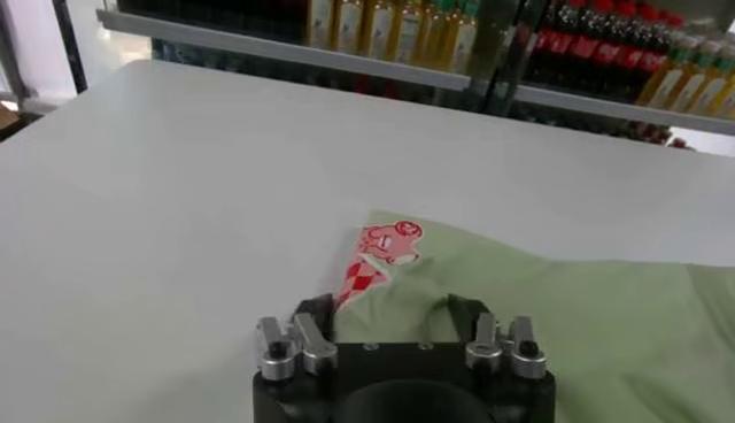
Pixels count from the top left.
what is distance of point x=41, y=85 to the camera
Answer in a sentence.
In camera coordinates, point x=41, y=85 has a depth of 1.51m.

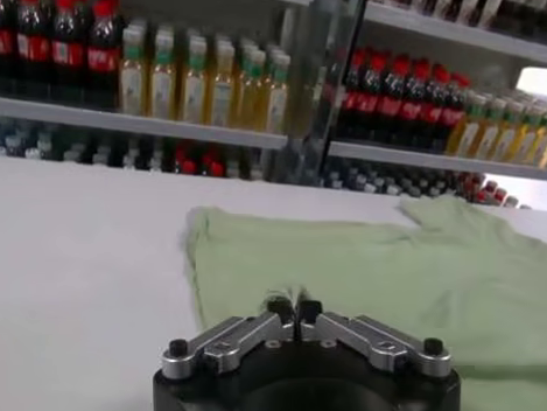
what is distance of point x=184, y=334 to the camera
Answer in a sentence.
In camera coordinates, point x=184, y=334 has a depth of 0.27m.

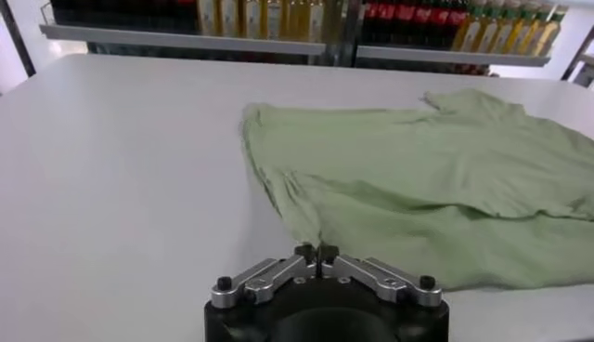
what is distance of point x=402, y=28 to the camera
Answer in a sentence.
In camera coordinates, point x=402, y=28 has a depth of 1.07m.

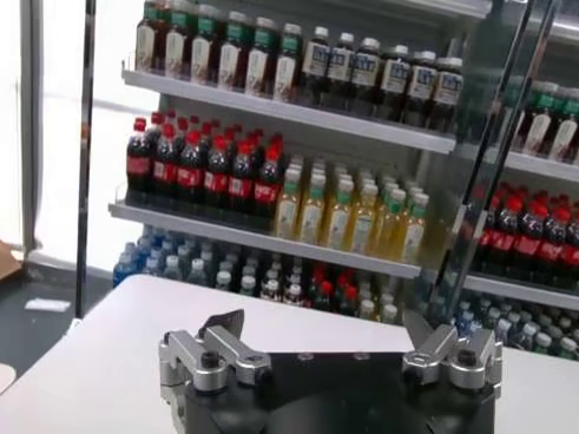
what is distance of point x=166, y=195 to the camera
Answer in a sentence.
In camera coordinates, point x=166, y=195 has a depth of 1.05m.

